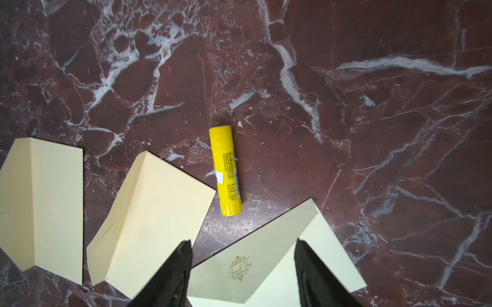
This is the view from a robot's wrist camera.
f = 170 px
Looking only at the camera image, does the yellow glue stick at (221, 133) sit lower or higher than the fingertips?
Higher
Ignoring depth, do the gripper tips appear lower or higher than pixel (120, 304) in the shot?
Higher
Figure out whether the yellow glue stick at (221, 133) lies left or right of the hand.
Left
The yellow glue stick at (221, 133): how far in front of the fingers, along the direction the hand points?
11.9 centimeters
